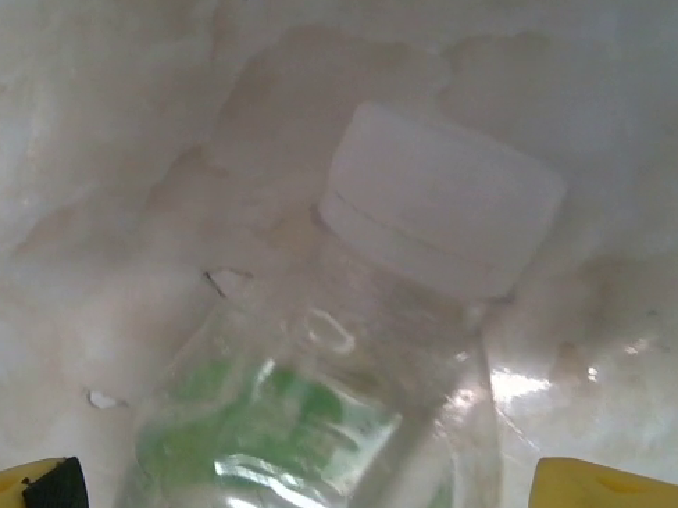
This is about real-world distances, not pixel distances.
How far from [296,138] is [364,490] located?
0.267 ft

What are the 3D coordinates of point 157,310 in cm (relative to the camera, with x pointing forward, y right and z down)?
(13.0, -4.4, 1.4)

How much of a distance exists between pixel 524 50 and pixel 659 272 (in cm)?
5.0

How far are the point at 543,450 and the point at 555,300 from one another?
3.6 cm

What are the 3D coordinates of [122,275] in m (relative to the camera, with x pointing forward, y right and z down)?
(0.129, -0.052, 0.005)

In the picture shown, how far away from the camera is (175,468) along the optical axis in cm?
13.4

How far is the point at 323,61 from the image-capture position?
0.356 feet

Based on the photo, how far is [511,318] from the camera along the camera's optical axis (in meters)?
0.12

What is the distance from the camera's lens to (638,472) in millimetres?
121

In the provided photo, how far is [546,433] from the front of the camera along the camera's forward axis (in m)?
0.12

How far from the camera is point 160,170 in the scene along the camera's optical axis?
0.12 m

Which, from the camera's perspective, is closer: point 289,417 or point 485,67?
point 485,67

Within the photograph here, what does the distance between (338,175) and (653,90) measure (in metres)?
0.06

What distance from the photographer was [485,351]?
120mm

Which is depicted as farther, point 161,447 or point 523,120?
point 161,447

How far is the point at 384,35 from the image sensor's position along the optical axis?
106 millimetres

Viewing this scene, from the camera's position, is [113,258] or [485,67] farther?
[113,258]

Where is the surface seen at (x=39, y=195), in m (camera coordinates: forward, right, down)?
(0.126, -0.071, -0.014)

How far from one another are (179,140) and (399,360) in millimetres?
68

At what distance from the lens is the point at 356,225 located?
0.12 metres

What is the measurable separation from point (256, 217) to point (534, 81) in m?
0.06
